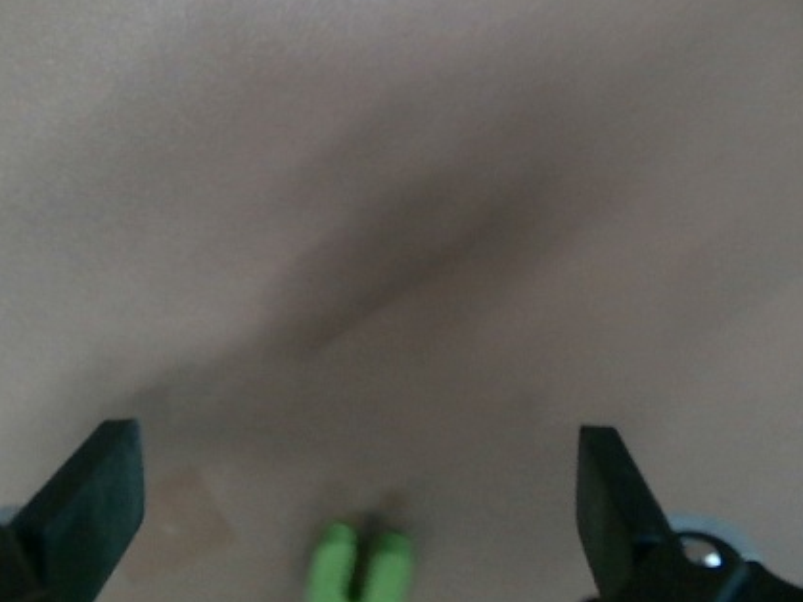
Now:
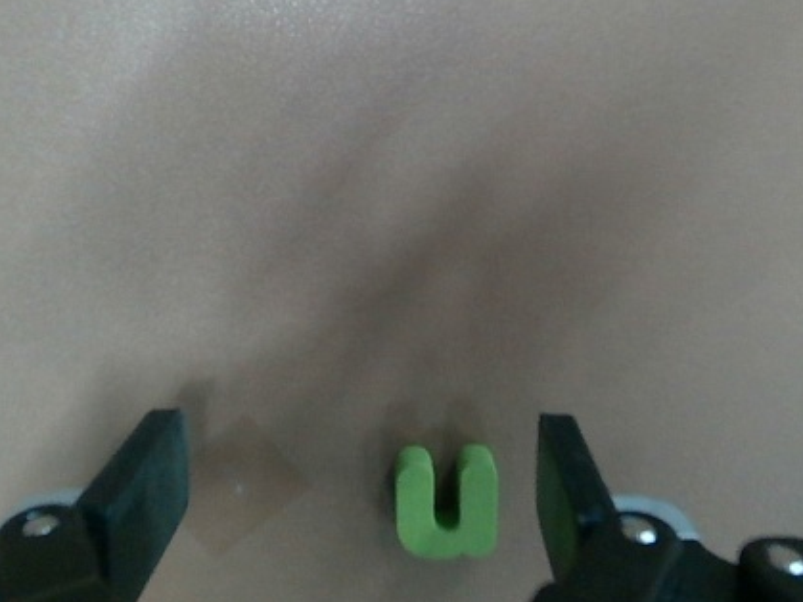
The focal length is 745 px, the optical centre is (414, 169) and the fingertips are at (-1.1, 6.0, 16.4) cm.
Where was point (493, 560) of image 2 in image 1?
out of view
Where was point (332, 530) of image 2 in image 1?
[248, 581]
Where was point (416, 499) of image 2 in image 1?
[332, 574]
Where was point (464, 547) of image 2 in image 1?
out of view
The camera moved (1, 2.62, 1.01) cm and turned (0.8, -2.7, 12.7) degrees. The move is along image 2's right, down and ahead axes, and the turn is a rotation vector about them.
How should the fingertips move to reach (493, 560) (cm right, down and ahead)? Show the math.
In image 1: out of view, so can't triangulate
Depth ≈ 17.6 cm
Right of the camera = (x - centre x) · depth / focal length = (493 - 414) · 17.6 / 745 = 1.9 cm
Down from the camera = (y - centre y) · depth / focal length = (560 - 169) · 17.6 / 745 = 9.2 cm
Offset = (right, down, depth) - fingertips = (1.9, 9.2, 17.6) - (-1.1, 6.0, 16.4) = (3.0, 3.2, 1.2) cm
Would closing now pinch that exact spot? no
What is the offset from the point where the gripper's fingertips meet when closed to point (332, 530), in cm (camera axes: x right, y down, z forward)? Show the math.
In image 1: (248, 581)
Lens distortion: small
Without the rotation = (248, 581) rotated by (-0.8, 2.7, -12.7) degrees = (379, 615)
Parallax in y = 615 - 530 = 85 px
Pixels from centre = 615 - 169 = 446 px
Depth = (focal length · move down - pixels from centre · move ahead) / parallax = (745 · 2.62 - 446 · 1.01) / 85 = (1951.9 - 450.46) / 85 = 1501.44 / 85 = 17.7 cm
Right of the camera = (x - centre x) · depth / focal length = (332 - 414) · 17.7 / 745 = -1.9 cm
Down from the camera = (y - centre y) · depth / focal length = (530 - 169) · 17.7 / 745 = 8.6 cm
Offset = (right, down, depth) - fingertips = (-1.9, 8.6, 17.7) - (-1.1, 6.0, 16.4) = (-0.8, 2.6, 1.3) cm
Would closing now pinch that exact spot? no
